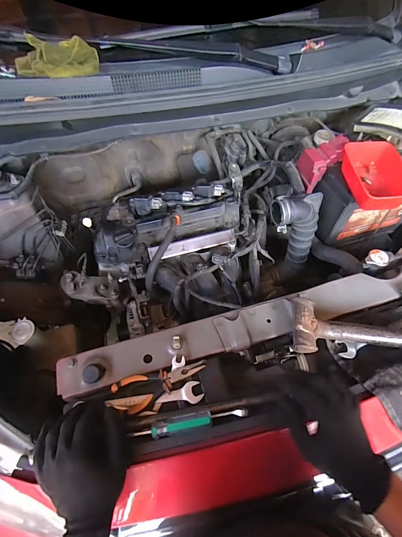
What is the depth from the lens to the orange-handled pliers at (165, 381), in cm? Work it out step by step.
Opposite edges: (106, 403), (199, 381)
True size parallel to the image plane ~ 15.5 cm
Size in pixels = sqrt((199 - 106)**2 + (403 - 381)**2) = 96 px
Focal length ~ 290 px
Depth = focal length * true size / size in pixels = 290 * 15.5 / 96 = 46.8 cm
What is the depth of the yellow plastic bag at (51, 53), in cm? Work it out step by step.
Opposite edges: (15, 59), (99, 62)
True size parallel to the image plane ~ 17.5 cm
Size in pixels = sqrt((99 - 15)**2 + (62 - 59)**2) = 84 px
Depth = focal length * true size / size in pixels = 290 * 17.5 / 84 = 60.4 cm
